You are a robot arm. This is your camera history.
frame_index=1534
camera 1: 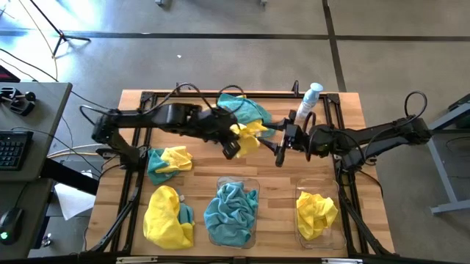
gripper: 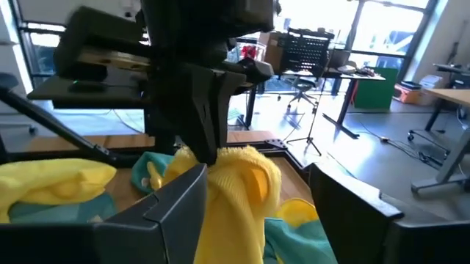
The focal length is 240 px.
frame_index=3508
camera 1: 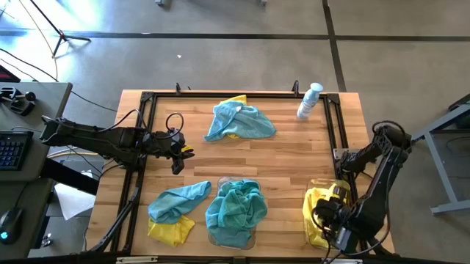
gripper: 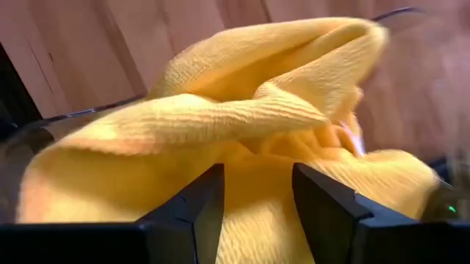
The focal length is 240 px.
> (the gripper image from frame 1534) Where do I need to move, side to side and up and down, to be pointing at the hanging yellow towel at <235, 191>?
1.4 centimeters to the left and 4.4 centimeters down.
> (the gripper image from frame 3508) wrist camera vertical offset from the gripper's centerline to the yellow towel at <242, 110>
Estimate: 3.1 centimeters up.
